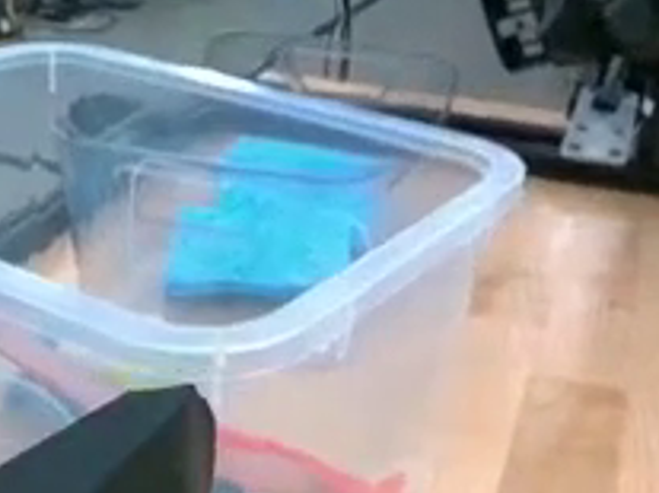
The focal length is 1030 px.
Operator: Find the depth of point x=466, y=450. No need to be exact.
Robot: 46 cm
Operator: Guess how far point x=530, y=437 is from the lens. No need to be exact.
Robot: 47 cm
Operator: Guess how far point x=97, y=11 is from the lens. No need to be exact.
Robot: 470 cm
Operator: Which is the far one, point x=425, y=341 or point x=122, y=189?
Robot: point x=122, y=189
Operator: Can you tell if point x=135, y=287 is more than 100 cm away from the camera? Yes or no?
Robot: no
